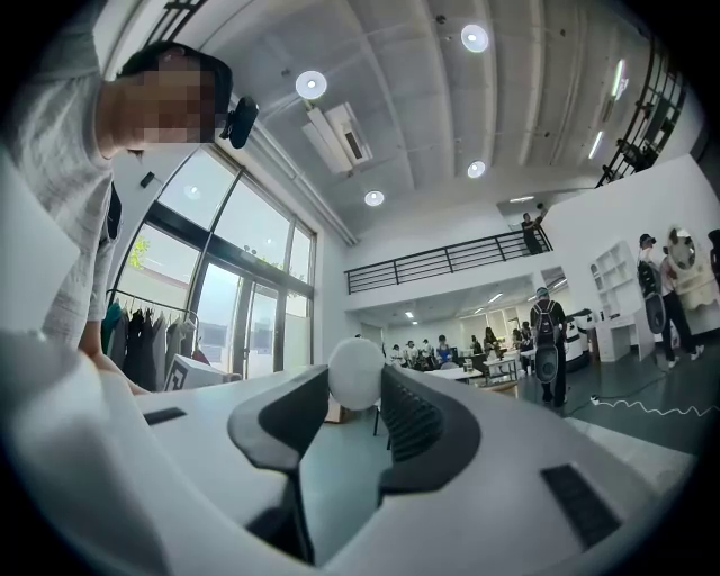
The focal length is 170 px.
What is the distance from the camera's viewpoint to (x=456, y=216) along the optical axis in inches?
178.02

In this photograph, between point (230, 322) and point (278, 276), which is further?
point (278, 276)

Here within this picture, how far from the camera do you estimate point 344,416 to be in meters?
2.479

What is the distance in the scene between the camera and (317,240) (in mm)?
4604

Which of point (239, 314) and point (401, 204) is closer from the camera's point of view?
point (239, 314)

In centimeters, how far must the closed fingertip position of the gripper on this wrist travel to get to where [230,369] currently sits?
278.9

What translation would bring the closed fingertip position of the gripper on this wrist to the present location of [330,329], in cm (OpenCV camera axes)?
(-68.5, 103.6, 383.7)

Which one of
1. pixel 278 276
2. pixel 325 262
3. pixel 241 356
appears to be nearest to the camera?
pixel 241 356

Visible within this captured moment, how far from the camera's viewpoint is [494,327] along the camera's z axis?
622.5 centimetres

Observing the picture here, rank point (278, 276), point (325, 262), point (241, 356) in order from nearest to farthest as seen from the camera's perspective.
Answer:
point (241, 356) < point (278, 276) < point (325, 262)

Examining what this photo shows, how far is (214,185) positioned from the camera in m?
2.112

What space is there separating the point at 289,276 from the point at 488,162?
6.759 meters

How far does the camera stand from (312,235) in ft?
15.176

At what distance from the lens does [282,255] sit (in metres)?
3.430

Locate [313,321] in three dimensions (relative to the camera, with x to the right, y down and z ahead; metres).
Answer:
(-1.064, 0.877, 3.821)

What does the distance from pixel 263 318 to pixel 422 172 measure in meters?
5.859

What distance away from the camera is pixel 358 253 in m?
5.487

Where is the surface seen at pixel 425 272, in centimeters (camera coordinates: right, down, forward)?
(181.4, -28.9, 445.7)

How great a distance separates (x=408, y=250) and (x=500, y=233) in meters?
2.702

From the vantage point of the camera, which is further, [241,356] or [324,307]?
[324,307]

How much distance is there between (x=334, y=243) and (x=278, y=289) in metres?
2.486

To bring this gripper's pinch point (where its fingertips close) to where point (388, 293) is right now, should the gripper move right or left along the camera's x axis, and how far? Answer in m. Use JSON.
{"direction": "right", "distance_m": 0.787}

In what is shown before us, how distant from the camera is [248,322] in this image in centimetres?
237.2

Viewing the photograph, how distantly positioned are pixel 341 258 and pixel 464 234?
371.7 cm

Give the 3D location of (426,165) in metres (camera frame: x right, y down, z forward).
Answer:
(2.089, -3.630, 4.448)

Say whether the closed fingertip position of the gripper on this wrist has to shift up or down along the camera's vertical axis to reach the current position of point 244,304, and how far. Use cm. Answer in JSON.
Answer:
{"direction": "down", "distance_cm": 27.9}

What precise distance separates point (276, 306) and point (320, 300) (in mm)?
1126
